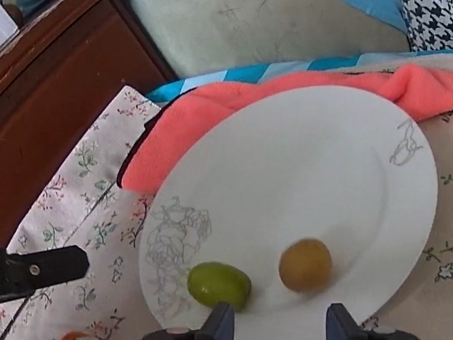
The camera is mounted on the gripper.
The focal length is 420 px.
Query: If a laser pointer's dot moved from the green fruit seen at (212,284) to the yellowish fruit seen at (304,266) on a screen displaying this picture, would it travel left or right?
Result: right
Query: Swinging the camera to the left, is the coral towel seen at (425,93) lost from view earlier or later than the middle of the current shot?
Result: earlier
